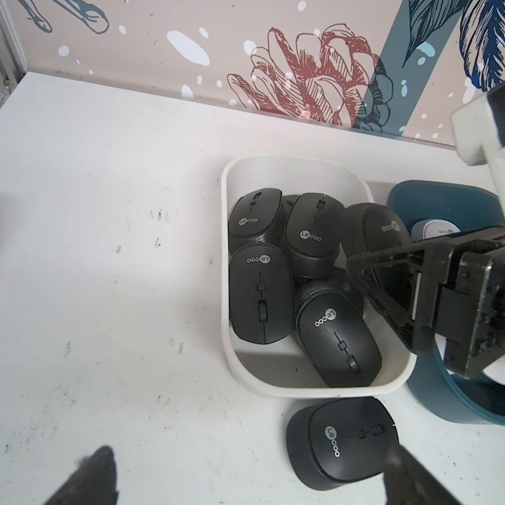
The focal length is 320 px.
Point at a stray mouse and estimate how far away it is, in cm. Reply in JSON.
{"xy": [340, 443], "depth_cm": 25.2}
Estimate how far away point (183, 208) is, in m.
0.388
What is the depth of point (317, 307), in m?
0.280
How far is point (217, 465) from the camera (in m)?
0.261
